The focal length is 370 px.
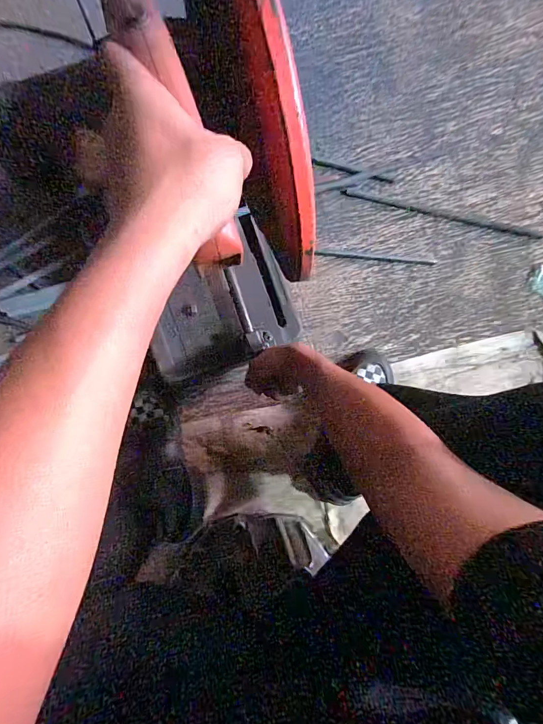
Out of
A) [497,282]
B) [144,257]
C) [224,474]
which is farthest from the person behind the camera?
[497,282]

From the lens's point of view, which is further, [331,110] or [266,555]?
[331,110]

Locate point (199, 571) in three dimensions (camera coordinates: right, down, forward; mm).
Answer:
(-103, 298, 508)

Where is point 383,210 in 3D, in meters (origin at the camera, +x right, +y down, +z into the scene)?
(0.214, -0.289, 0.722)

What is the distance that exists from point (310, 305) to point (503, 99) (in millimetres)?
565

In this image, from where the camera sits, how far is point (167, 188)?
0.554 ft

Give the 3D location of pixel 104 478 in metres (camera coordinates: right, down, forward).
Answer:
(-0.076, 0.053, 0.162)

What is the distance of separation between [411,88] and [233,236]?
73.8 centimetres

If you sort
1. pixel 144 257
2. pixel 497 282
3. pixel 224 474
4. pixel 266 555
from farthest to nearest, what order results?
pixel 497 282, pixel 224 474, pixel 266 555, pixel 144 257

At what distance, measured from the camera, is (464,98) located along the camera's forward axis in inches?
29.18

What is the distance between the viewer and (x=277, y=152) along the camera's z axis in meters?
0.28

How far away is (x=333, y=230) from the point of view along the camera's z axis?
70.8cm

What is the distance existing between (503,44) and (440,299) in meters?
0.53

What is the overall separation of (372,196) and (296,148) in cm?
50.7

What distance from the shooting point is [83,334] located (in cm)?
14.1

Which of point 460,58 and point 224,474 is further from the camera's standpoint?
point 460,58

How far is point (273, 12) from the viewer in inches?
9.29

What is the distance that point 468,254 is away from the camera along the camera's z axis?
2.403ft

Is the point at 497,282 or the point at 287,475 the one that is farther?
the point at 497,282

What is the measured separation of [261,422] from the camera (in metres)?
0.67

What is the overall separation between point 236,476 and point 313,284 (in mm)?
384

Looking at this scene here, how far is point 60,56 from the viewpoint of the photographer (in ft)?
2.43

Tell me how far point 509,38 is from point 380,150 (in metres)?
0.35
